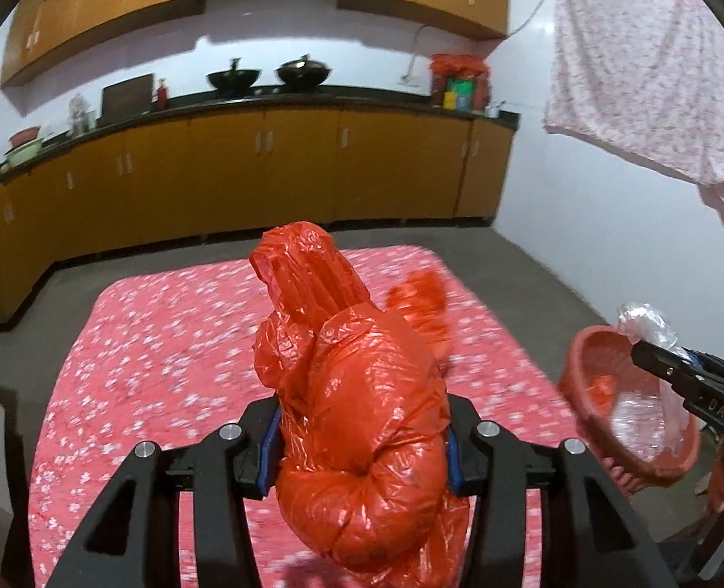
[request] Looking at this photo, what's the depth of the surface at (485,173)?
[reply] ~1724 mm.
[request] Give an estimate of the distance between the surface at (489,372) and the surface at (485,173).
[reply] ~1801 mm.
[request] Depth to the surface at (324,448), please.
[reply] ~76 mm.
[request] depth of the surface at (509,270)
[reply] ~1515 mm.
[request] quick check: the surface at (480,364) or the surface at (170,171) closer to cam?
[reply] The surface at (480,364).
